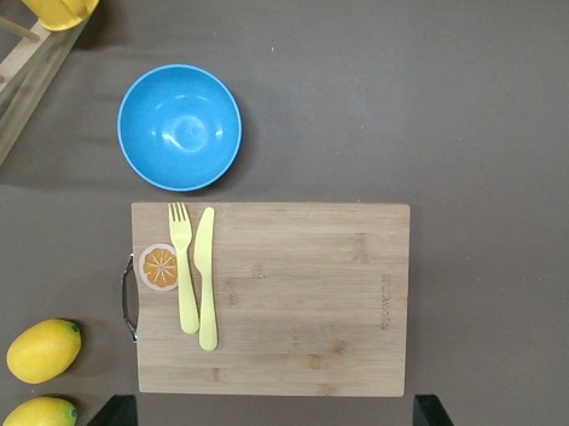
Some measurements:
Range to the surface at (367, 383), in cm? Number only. 55.9
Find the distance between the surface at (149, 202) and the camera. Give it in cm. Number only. 56.7
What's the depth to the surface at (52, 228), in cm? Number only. 58.4
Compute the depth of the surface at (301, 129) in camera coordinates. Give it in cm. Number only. 55.4
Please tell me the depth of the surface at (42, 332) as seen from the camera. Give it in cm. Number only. 55.3
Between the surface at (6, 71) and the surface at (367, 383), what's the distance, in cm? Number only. 53.3
